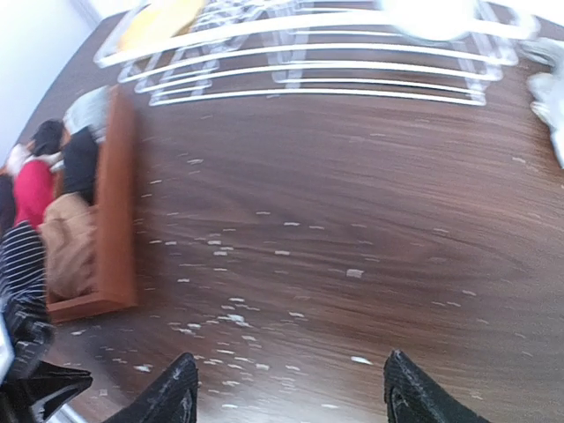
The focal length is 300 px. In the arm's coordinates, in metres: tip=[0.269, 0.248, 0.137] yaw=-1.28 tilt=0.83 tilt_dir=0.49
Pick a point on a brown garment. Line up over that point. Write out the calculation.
Brown garment: pixel (67, 229)
Going straight down, the gripper lands at: (326, 348)
Error right in the picture ≈ -0.229 m
Error up in the picture ≈ 0.090 m
Picture right, in the arm's axes = (cos(yaw), sin(yaw)) = (cos(-1.28), sin(-1.28)) = (0.287, -0.958)
Picture up, in the arm's axes = (-sin(yaw), cos(yaw)) = (0.958, 0.287)
Move = error right * picture right + error up * picture up = -0.229 * (0.287, -0.958) + 0.090 * (0.958, 0.287) = (0.020, 0.245) m
Target = tip + move = (0.269, 0.248) + (0.020, 0.245) = (0.289, 0.493) m
Length of the move = sqrt(0.020^2 + 0.245^2) = 0.246 m
Lined up to begin with (within 0.02 m)? 0.246 >= 0.02, so no
